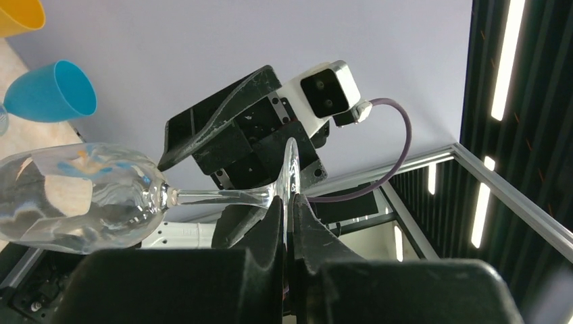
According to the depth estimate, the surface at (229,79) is 693 millimetres from the camera.
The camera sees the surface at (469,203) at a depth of 2925 millimetres.
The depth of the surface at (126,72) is 659 millimetres.
